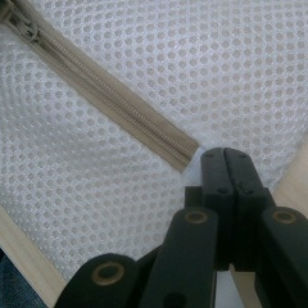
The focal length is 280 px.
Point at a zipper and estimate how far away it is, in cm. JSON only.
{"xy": [112, 102], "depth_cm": 11.7}
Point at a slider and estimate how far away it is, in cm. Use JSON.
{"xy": [22, 25], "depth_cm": 12.2}
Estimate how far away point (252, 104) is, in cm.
11.3
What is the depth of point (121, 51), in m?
0.12
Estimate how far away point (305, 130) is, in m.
0.11
